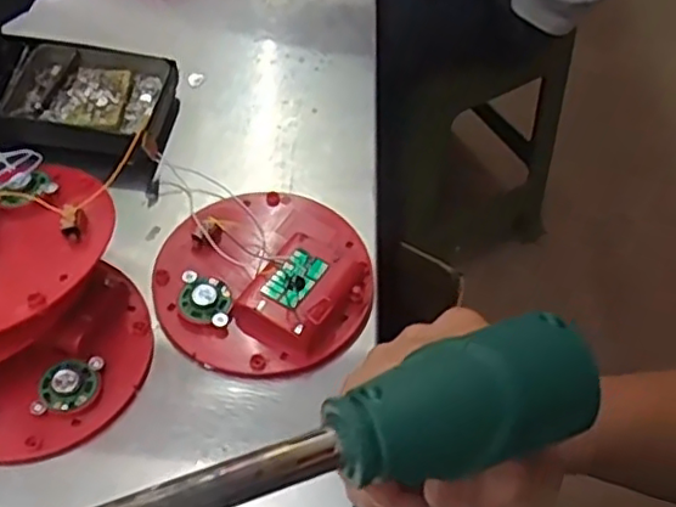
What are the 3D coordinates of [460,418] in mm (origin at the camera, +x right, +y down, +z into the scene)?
(35, 48, 203)

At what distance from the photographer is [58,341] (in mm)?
370

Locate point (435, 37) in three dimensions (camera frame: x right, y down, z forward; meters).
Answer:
(0.129, -0.280, 0.956)

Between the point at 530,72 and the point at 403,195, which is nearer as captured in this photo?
the point at 530,72

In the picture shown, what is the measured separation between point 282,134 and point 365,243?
4.36 inches

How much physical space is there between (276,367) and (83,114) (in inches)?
8.48

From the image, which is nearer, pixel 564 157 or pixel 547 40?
pixel 547 40

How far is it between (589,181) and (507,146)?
0.930 ft

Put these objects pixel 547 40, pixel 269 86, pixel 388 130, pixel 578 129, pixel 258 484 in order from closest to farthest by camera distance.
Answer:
pixel 258 484, pixel 269 86, pixel 547 40, pixel 388 130, pixel 578 129

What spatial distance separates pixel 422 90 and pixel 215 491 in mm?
929

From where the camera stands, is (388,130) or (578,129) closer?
(388,130)

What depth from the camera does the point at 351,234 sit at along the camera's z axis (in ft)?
1.421

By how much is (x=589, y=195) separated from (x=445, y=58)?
0.717 m

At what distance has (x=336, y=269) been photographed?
0.396 meters

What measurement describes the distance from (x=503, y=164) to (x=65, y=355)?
1184mm

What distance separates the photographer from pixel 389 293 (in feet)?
2.872

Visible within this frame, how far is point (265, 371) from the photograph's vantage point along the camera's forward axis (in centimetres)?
37.7

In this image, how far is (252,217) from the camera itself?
17.20 inches

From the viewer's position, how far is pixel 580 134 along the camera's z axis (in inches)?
60.44

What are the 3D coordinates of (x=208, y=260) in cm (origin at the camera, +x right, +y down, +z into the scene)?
(-7.3, 0.5, 41.1)

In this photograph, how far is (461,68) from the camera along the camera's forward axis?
1008 mm

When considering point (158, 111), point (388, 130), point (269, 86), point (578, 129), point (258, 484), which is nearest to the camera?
point (258, 484)

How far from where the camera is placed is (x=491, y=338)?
21.9cm
